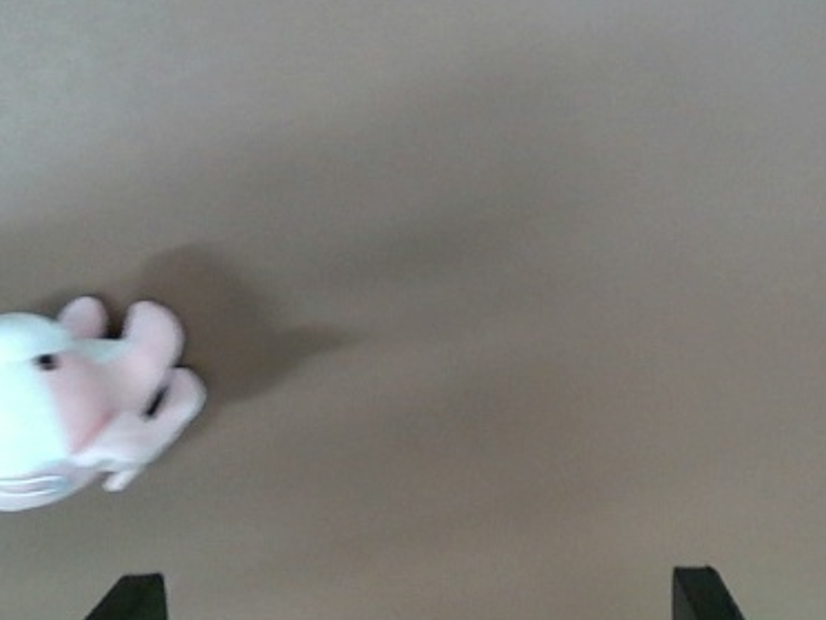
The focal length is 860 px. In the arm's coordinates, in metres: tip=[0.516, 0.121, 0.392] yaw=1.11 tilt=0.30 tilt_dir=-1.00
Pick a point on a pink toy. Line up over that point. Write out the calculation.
Pink toy: at (38, 404)
Spot straight below the gripper: (553, 139)
Error right in the image: about -0.278 m
Error up in the image: about -0.124 m
Image right, in the arm's axes = (cos(yaw), sin(yaw)) = (cos(1.11), sin(1.11)) = (0.445, 0.896)
Image up, in the arm's axes = (-sin(yaw), cos(yaw)) = (-0.896, 0.445)
Move = error right * image right + error up * image up = -0.278 * (0.445, 0.896) + (-0.124) * (-0.896, 0.445) = (-0.013, -0.304) m
Goal = tip + move = (0.516, 0.121) + (-0.013, -0.304) = (0.503, -0.183) m
Distance to move = sqrt((-0.013)^2 + (-0.304)^2) = 0.304 m
Lined up before the move (within 0.02 m)? 0.304 >= 0.02, so no
